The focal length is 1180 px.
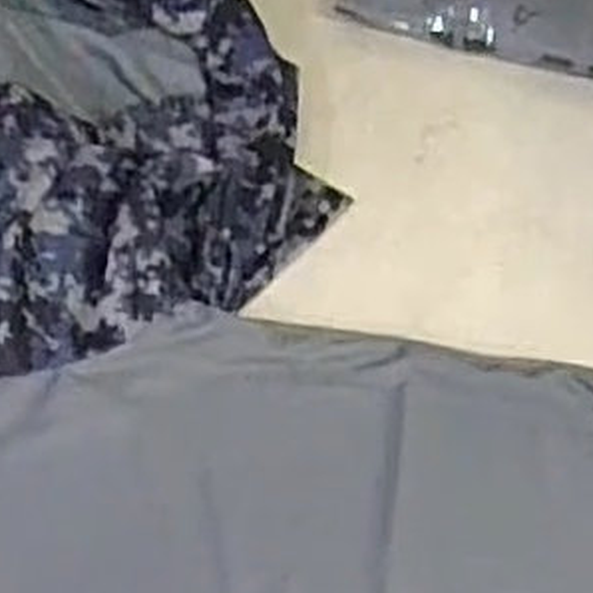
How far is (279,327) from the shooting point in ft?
1.888

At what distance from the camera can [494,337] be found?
60.3 centimetres

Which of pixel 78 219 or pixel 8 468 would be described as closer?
pixel 8 468

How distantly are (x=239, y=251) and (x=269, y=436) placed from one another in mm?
105

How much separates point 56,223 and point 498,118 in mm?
264

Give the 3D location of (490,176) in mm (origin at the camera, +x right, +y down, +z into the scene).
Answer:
(106, -66, 667)

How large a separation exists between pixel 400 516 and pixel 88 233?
20.8cm

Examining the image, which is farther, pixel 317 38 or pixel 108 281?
pixel 317 38

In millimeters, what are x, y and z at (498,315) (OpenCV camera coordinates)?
(101, 10, 611)

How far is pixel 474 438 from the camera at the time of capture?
0.551 m

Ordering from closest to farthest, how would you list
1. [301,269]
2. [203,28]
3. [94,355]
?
[94,355], [301,269], [203,28]

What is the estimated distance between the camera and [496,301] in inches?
24.26

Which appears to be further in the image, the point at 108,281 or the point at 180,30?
the point at 180,30

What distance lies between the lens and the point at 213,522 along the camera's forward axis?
51.7 cm

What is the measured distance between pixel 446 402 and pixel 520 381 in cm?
3.8

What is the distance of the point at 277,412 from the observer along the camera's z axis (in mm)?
548

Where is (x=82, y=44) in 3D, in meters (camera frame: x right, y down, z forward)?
(-0.123, -0.145, 0.680)

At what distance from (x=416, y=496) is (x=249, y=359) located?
0.100 metres

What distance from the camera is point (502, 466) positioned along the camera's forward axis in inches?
21.46

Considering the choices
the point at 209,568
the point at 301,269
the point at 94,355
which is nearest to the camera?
the point at 209,568

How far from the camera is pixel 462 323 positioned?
0.608 m

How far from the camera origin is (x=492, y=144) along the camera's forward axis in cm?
68.0
